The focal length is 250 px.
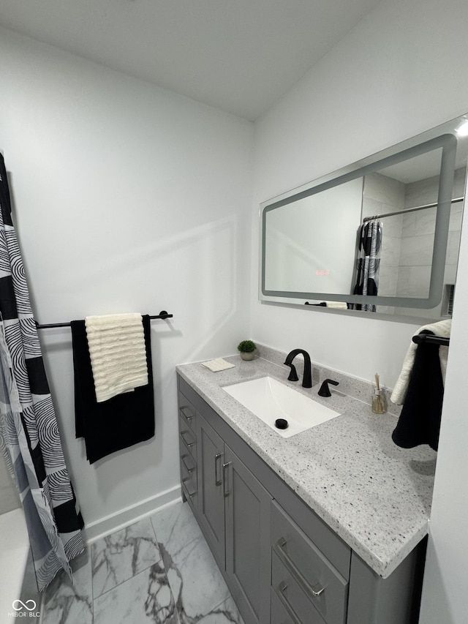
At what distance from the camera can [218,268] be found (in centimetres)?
159

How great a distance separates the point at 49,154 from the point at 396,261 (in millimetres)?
1537

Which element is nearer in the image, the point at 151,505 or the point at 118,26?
the point at 118,26

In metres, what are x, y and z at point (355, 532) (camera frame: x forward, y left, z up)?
(0.52, -0.25, -0.46)

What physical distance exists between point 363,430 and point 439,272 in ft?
1.96

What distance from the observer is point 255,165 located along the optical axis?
1635 mm

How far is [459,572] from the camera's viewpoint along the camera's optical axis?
515mm

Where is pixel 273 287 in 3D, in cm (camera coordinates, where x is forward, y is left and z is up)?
(154, -24, 15)

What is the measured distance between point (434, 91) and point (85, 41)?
138 cm

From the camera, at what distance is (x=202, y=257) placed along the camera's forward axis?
1528 millimetres

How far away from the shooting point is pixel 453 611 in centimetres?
53

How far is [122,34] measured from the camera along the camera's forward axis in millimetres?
1043

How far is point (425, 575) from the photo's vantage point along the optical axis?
568mm

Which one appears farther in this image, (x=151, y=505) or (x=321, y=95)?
(x=151, y=505)

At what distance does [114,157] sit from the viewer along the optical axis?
49.3 inches

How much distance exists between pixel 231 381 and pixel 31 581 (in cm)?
116

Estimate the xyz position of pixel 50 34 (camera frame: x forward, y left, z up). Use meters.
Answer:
(1.04, 0.76, 1.15)

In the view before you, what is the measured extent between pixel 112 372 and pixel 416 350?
4.02 feet

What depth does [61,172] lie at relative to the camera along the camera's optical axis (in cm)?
115

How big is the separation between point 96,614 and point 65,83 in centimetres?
232

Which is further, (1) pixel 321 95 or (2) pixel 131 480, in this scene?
(2) pixel 131 480
